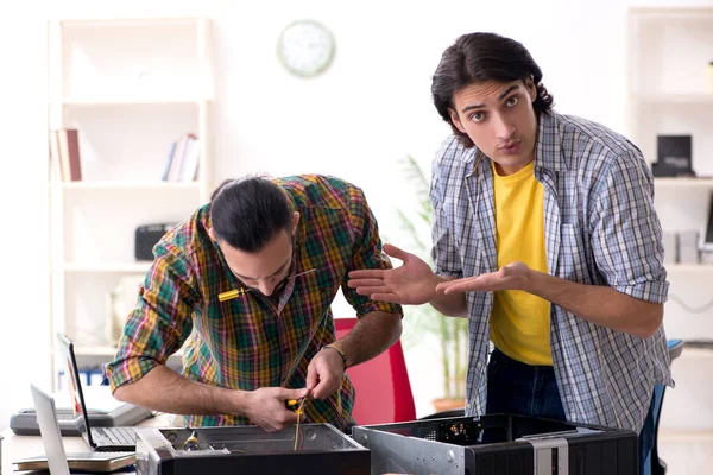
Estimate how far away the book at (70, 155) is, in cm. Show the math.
Opposite edges: (66, 128), (70, 181)
True size ~ 29.0 cm
Apparent size = sqrt((70 - 66)**2 + (181 - 128)**2) = 53 px
Focal length ~ 910 px
Distance from the camera = focal length * true size / apparent size = 910 * 29.0 / 53 = 497.9 cm
